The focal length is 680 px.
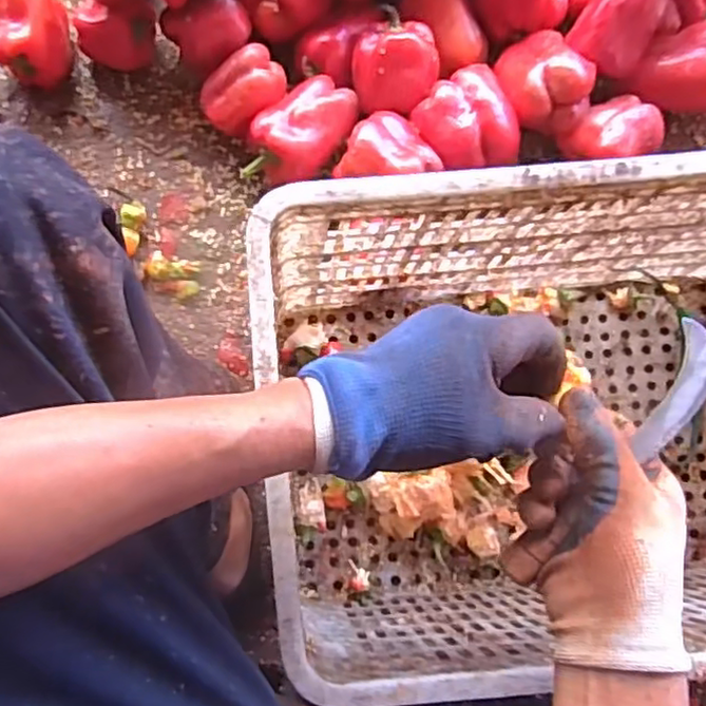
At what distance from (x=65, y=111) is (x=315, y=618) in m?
0.631

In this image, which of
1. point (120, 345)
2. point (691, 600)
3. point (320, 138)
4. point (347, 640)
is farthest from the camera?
point (320, 138)

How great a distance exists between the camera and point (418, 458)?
1.194 ft

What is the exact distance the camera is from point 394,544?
0.710 meters

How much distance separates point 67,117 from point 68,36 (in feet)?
0.278

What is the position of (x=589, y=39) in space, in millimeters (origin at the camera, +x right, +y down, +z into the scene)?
(227, -306, 740)

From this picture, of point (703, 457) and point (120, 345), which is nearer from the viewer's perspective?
point (120, 345)

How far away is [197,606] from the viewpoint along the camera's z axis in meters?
0.382

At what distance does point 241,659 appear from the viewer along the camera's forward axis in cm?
39.3

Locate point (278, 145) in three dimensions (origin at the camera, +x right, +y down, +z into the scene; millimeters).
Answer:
(-81, -206, 703)

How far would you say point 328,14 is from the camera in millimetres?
743

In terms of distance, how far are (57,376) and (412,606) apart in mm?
443

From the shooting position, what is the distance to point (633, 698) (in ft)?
1.155

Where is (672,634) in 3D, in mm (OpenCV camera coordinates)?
(163, 148, 362)

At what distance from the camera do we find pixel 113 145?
76.9 cm

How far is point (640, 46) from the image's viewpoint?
74.4 centimetres

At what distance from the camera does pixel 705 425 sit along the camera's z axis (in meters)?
0.737

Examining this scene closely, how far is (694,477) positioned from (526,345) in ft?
1.517

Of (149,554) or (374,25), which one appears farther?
(374,25)

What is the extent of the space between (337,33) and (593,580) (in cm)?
59.6

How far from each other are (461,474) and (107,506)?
1.465 feet

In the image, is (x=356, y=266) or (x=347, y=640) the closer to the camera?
(x=347, y=640)

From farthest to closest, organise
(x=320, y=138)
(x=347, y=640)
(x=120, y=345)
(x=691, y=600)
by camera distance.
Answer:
(x=320, y=138) > (x=691, y=600) > (x=347, y=640) > (x=120, y=345)
